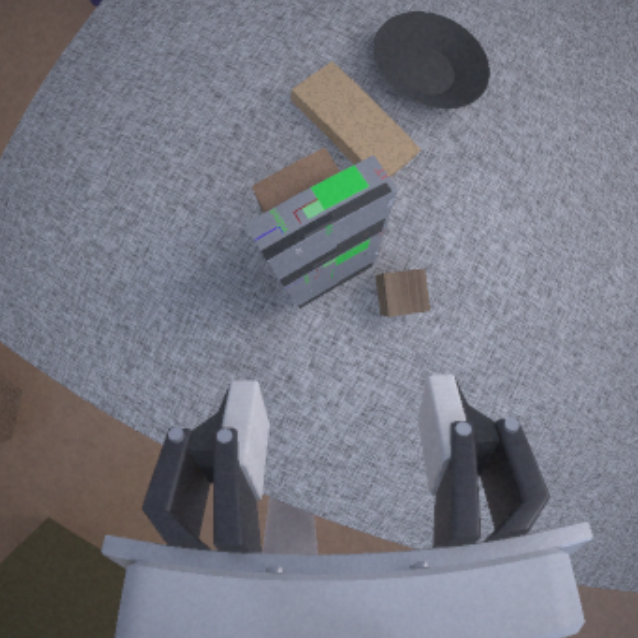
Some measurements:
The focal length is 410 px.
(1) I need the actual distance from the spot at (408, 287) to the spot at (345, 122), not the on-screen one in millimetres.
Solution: Approx. 173 mm.
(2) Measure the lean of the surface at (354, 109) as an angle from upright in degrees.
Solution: Approx. 90 deg.
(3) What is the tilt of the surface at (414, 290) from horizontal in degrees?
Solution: Approx. 0 deg.
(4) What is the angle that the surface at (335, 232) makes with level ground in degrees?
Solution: Approx. 77 deg.
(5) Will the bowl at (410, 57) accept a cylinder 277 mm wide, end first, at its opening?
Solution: No.
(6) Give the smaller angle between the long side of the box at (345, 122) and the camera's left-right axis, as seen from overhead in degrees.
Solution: Approx. 47 deg.
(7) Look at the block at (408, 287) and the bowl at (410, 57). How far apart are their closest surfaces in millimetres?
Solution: Approx. 168 mm.
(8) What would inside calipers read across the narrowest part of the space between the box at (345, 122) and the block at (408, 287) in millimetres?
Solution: Approx. 88 mm.
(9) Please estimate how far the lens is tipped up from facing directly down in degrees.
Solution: Approx. 4 deg.
